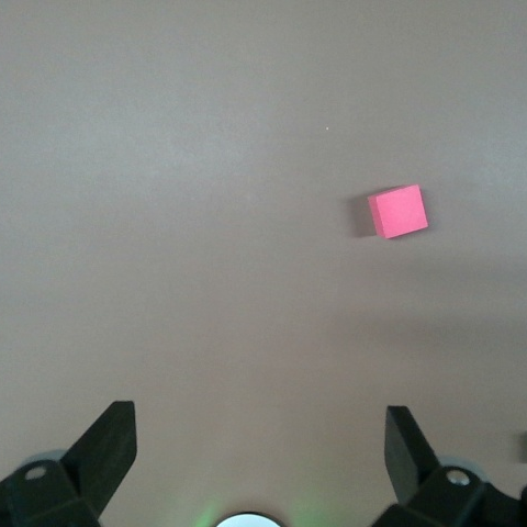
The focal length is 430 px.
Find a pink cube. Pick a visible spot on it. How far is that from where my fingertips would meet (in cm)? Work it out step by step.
Where the fingertips would meet: pixel (261, 429), depth ≈ 16.4 cm
Pink cube: pixel (397, 208), depth ≈ 57.2 cm
Ahead = object depth - fingertip depth = 57.2 - 16.4 = 40.8 cm
Right of the fingertips ≈ 15.8 cm
Down from the fingertips ≈ -14.3 cm
Total distance = √(ahead² + right² + down²) = √(40.8² + 15.8² + (-14.3)²) = 46.0 cm
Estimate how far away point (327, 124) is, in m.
0.611
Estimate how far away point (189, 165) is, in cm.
62.6
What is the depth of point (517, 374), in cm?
66.7
